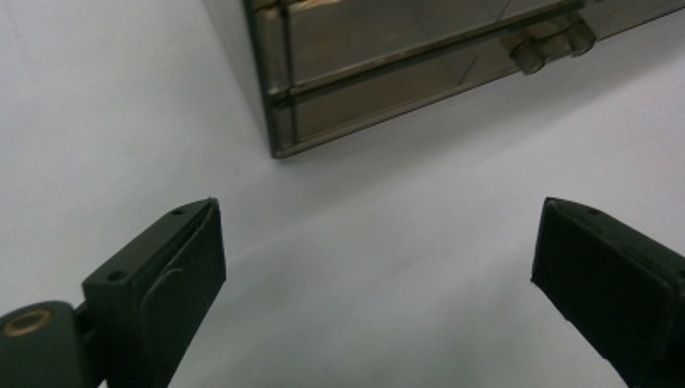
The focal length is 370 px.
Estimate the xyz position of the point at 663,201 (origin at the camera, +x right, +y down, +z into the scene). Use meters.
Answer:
(0.133, 0.003, 0.151)

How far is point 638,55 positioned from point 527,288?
0.132 meters

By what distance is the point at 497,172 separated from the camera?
14.7 cm

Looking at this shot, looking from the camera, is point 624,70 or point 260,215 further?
point 624,70

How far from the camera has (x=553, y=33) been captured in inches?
5.64

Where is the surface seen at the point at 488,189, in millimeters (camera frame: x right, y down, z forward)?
(57, -2, 144)

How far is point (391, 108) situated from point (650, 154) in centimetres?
11.6

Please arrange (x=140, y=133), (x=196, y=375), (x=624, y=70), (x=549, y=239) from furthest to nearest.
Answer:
1. (x=624, y=70)
2. (x=140, y=133)
3. (x=196, y=375)
4. (x=549, y=239)

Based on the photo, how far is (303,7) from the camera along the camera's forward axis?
7.8 cm

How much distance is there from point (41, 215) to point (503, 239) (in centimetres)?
16.3

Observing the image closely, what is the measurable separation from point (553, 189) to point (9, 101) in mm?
209

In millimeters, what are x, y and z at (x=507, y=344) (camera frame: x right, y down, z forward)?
(57, 52, 127)

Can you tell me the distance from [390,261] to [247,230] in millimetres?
51

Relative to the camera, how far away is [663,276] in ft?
0.200

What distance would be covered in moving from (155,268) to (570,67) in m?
0.186

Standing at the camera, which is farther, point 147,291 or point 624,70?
point 624,70

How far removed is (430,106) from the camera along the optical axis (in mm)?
153

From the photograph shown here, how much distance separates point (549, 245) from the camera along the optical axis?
87 mm

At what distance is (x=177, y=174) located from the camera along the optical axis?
0.132m

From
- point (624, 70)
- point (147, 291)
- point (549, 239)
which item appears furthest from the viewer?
point (624, 70)

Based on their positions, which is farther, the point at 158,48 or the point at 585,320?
the point at 158,48

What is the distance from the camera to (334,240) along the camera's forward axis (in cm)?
13.1

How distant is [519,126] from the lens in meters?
0.155
